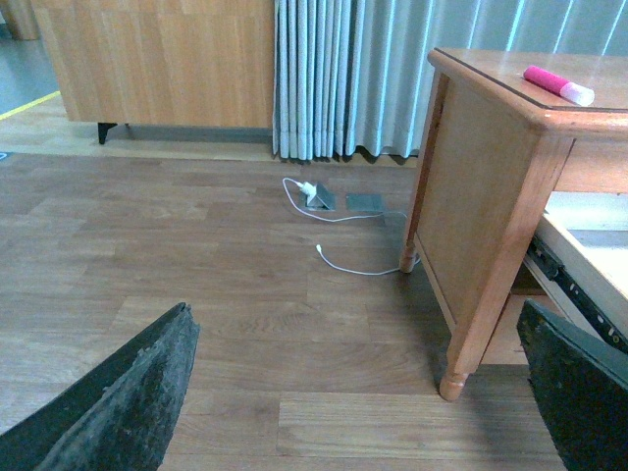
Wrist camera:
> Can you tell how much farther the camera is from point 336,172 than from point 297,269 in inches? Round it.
20 inches
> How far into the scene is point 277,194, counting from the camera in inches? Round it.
52 inches
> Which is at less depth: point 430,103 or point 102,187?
point 430,103
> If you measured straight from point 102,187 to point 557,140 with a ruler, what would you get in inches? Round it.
52 inches
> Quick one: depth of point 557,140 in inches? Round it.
16 inches
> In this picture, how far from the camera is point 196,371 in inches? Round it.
29 inches
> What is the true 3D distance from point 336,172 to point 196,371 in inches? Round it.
38 inches
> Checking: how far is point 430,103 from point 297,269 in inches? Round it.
19 inches
